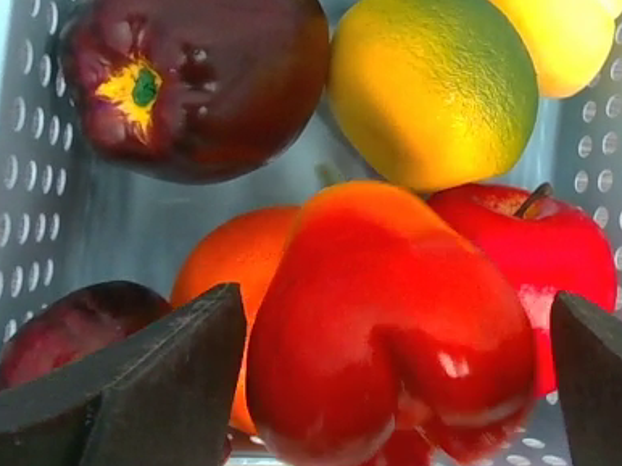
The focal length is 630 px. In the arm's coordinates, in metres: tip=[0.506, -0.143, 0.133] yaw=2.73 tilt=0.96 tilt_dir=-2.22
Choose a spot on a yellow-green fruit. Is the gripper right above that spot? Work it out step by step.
Yellow-green fruit: at (431, 92)
Spot straight below the gripper: (395, 300)
Offset right in the image ≈ 0.020 m
Offset up in the image ≈ 0.059 m
Image right, in the arm's axes = (cos(yaw), sin(yaw)) = (cos(2.73), sin(2.73)) = (-0.916, 0.400)
Image up, in the arm's axes = (-sin(yaw), cos(yaw)) = (-0.400, -0.916)
Move = offset right · image right + offset up · image up = 0.020 · (-0.916, 0.400) + 0.059 · (-0.400, -0.916) = (-0.042, -0.046) m
Target = tip + move = (0.506, -0.143) + (-0.042, -0.046) = (0.464, -0.189) m
Distance to move = √((-0.042)² + (-0.046)²) = 0.062 m
Lined up (within 0.02 m)? 0.062 ≥ 0.02, so no
